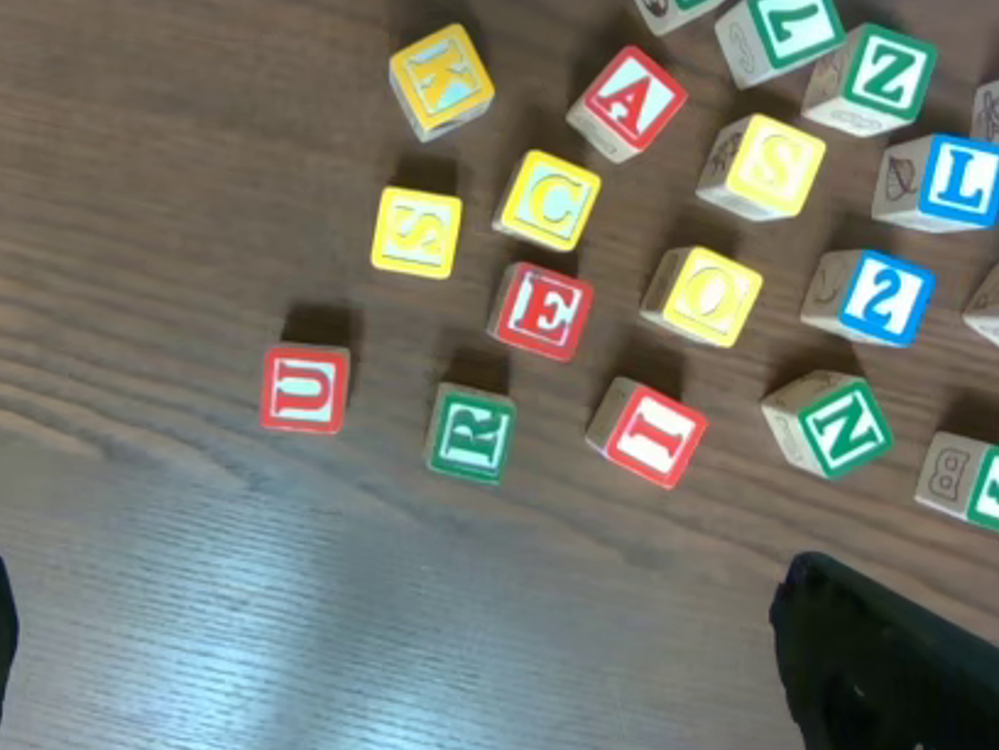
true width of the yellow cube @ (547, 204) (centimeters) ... 3
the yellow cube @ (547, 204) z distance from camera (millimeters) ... 294
